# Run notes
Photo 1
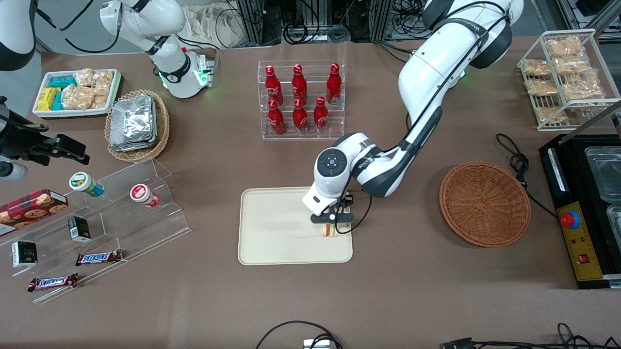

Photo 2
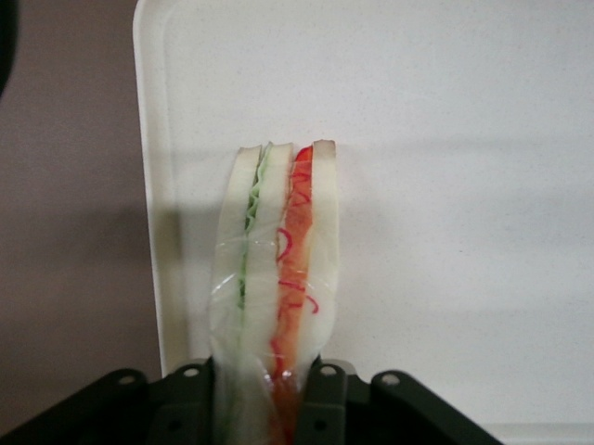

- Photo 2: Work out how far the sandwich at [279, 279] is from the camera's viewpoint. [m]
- about 0.130 m
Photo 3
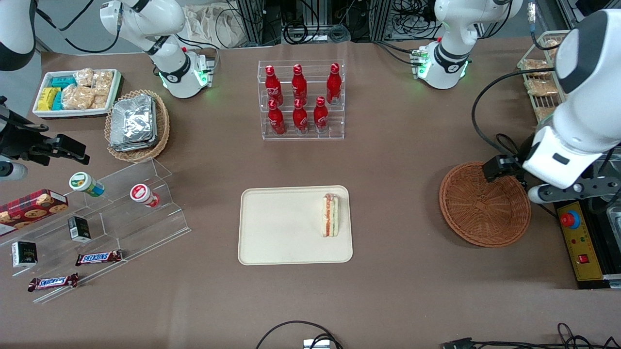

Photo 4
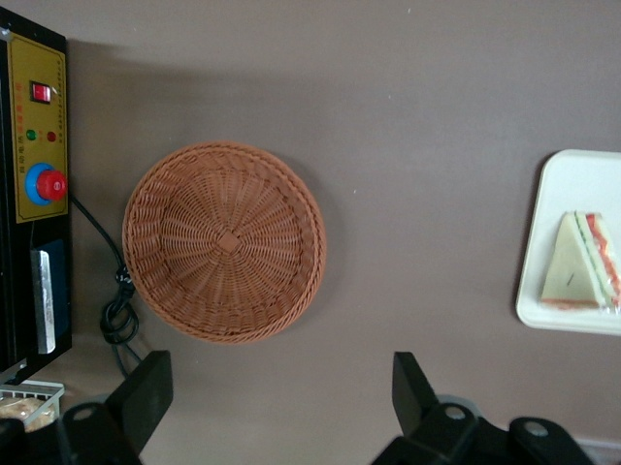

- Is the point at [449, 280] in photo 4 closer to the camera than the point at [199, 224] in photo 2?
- no
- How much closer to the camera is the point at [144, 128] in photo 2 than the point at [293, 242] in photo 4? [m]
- 0.376 m
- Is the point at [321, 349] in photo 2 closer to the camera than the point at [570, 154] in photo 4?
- yes
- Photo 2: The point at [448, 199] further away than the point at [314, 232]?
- yes
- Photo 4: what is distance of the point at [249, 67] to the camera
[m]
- about 0.535 m
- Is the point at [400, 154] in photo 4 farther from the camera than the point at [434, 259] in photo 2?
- yes
